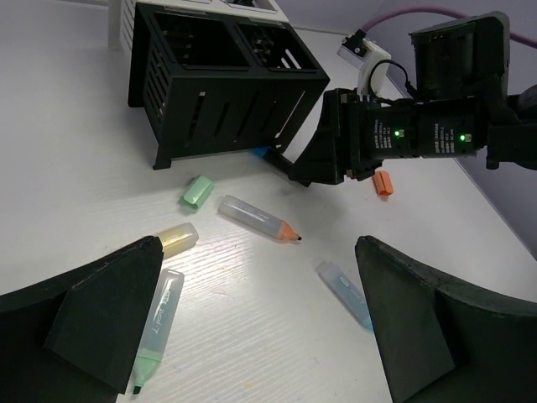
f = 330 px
Prompt: Suppose the robot is aiming for the orange cap at (x=383, y=182) but is positioned above the green cap at (x=202, y=186) by mistake. To fix this, should it move left or right?
Response: right

Prompt: If you cut out the green cap at (x=202, y=186) and the orange cap at (x=383, y=182) and pasted them in a row keeping their left-to-right order, which would be leftmost, the orange cap at (x=383, y=182) or the green cap at (x=202, y=186)?
Response: the green cap

